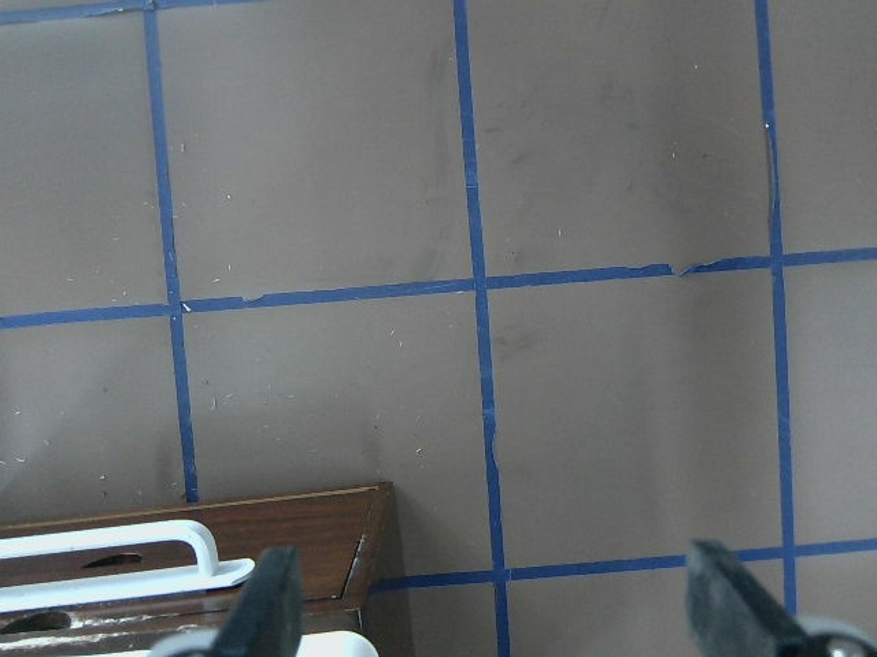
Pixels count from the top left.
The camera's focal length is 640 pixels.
The in-plane displacement between the gripper axis and the white handle near [211, 574] amounts to 0.153 m to the left and 0.113 m down.
Along the gripper's pointing direction, the white handle near [211, 574] lies ahead of the fingertips by 0.213 m.
